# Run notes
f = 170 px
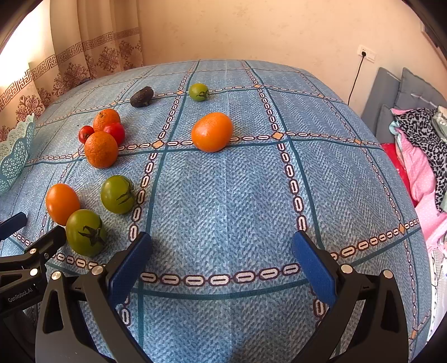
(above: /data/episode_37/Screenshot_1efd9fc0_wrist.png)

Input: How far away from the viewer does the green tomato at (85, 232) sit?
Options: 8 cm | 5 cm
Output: 8 cm
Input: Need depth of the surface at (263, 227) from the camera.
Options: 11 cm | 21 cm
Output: 11 cm
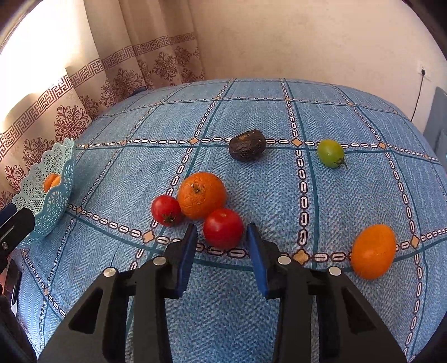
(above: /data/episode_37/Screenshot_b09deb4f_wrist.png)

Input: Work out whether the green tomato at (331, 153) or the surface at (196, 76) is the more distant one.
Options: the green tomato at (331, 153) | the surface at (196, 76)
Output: the surface at (196, 76)
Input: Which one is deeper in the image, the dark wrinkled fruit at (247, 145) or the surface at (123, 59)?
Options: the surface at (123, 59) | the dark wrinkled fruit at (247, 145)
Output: the surface at (123, 59)
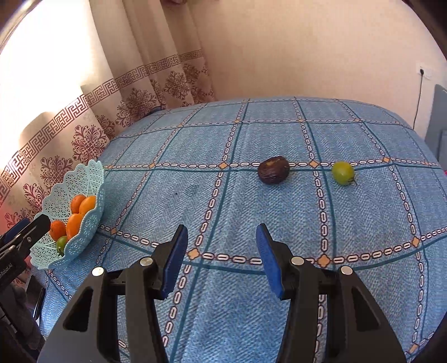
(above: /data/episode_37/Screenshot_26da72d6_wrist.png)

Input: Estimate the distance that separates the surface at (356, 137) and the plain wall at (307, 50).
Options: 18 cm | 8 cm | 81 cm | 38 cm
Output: 81 cm
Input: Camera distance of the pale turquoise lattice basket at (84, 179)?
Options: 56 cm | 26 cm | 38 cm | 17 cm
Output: 26 cm
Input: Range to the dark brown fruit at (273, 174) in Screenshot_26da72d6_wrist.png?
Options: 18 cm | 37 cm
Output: 18 cm
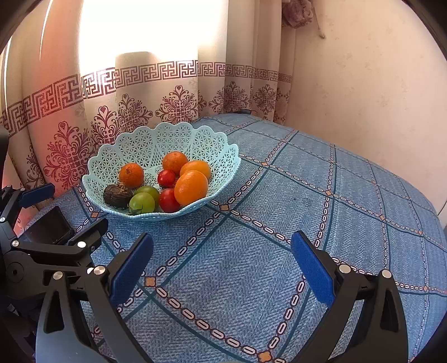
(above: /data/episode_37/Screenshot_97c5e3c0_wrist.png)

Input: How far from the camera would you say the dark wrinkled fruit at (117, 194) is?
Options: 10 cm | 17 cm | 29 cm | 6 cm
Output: 17 cm
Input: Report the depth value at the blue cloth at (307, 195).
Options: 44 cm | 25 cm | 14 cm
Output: 25 cm
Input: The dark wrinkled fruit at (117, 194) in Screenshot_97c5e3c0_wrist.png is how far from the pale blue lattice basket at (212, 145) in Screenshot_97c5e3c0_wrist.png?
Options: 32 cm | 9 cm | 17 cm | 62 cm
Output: 17 cm
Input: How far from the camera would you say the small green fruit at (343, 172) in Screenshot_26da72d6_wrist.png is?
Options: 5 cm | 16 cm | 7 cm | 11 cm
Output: 16 cm
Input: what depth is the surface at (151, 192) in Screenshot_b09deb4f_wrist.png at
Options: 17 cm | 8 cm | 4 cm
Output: 17 cm
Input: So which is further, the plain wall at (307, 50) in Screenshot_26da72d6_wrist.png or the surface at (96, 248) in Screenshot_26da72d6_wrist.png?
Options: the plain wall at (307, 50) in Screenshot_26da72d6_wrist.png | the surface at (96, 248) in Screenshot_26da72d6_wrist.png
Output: the plain wall at (307, 50) in Screenshot_26da72d6_wrist.png
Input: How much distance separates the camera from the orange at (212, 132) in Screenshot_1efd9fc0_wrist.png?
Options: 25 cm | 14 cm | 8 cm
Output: 14 cm
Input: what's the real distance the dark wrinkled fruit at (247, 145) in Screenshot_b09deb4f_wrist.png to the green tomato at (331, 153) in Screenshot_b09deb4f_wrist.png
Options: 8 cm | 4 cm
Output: 8 cm
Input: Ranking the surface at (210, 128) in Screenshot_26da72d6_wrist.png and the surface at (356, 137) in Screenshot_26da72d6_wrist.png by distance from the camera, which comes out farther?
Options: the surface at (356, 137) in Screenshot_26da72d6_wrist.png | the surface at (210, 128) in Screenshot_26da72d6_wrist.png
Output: the surface at (210, 128) in Screenshot_26da72d6_wrist.png
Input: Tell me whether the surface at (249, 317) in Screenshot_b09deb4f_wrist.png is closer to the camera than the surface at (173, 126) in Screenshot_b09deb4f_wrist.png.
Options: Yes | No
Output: Yes
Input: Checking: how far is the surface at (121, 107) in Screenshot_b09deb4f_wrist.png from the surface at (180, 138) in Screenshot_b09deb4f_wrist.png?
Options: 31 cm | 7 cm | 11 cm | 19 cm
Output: 31 cm
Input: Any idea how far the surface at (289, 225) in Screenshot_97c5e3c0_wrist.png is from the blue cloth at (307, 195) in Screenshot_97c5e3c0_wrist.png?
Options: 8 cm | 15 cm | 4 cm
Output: 8 cm
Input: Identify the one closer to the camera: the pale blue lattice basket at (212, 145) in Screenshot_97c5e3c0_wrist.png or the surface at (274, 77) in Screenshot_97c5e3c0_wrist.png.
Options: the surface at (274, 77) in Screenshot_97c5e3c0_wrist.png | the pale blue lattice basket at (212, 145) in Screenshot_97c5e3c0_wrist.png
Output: the pale blue lattice basket at (212, 145) in Screenshot_97c5e3c0_wrist.png
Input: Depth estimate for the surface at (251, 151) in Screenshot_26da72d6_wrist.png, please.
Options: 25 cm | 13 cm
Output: 25 cm
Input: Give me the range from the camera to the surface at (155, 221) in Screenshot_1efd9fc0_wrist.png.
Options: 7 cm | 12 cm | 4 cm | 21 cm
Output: 12 cm
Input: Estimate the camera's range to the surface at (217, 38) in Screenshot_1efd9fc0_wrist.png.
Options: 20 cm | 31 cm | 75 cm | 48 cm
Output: 75 cm
